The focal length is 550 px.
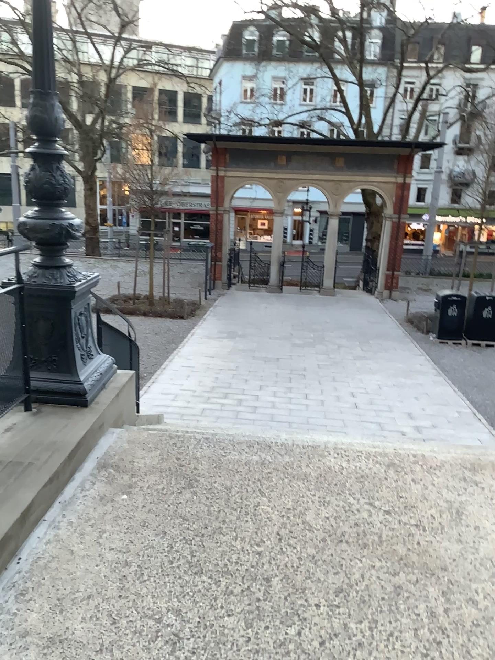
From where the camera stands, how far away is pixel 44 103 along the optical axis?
10.8 feet

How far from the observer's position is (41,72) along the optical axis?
3.24 meters

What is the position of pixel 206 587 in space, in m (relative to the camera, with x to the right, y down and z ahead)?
(-0.16, 1.06, 2.18)

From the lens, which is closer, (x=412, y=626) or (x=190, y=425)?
(x=412, y=626)

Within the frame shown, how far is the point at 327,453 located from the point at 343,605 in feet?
4.14

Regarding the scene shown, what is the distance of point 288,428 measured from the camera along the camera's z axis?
13.9 feet

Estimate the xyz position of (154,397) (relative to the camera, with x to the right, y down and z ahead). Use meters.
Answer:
(-0.82, 0.67, 4.89)

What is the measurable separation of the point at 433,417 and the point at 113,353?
2.71 meters

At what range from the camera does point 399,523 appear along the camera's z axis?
8.70 ft

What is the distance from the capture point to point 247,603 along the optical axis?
6.91 feet

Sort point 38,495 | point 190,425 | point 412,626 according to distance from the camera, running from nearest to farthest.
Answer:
point 412,626, point 38,495, point 190,425

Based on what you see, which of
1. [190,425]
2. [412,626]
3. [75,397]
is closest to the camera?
[412,626]

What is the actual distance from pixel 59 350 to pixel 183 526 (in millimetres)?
1483

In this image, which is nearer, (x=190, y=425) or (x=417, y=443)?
(x=417, y=443)

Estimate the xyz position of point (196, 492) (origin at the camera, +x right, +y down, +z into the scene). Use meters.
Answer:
(-0.26, 0.89, 2.86)

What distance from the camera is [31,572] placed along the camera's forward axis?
2217mm

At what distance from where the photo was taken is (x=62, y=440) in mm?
2967

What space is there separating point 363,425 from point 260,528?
1.80 metres

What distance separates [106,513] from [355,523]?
121 cm

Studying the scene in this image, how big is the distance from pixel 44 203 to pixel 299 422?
8.06ft

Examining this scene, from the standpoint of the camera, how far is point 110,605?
6.77 ft

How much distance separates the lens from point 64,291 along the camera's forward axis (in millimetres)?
3377
